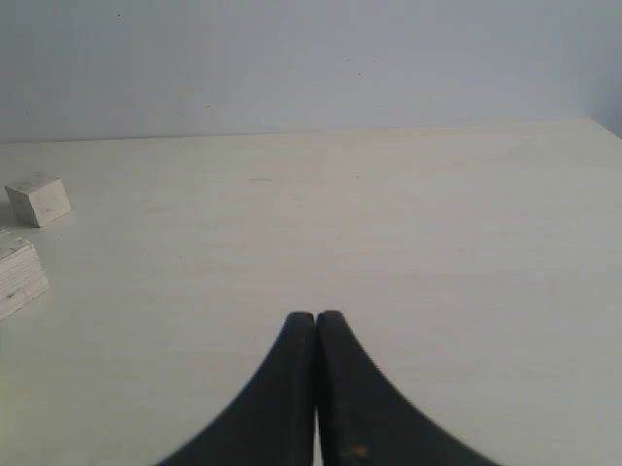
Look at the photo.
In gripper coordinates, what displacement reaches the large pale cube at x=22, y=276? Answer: It's 23.0cm left, 11.0cm down and 25.1cm forward.
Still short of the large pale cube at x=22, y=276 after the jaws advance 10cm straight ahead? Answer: Yes
